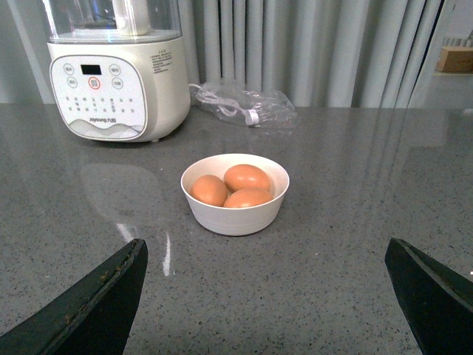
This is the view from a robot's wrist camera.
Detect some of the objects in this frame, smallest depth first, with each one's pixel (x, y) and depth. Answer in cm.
- white bowl: [224, 221], 29.0 cm
- brown egg: [253, 197], 29.7 cm
- brown egg: [209, 189], 31.5 cm
- brown egg: [238, 177], 34.5 cm
- white kitchen appliance: [117, 70], 42.6 cm
- white power cable: [229, 107], 65.1 cm
- clear plastic bag: [227, 99], 65.6 cm

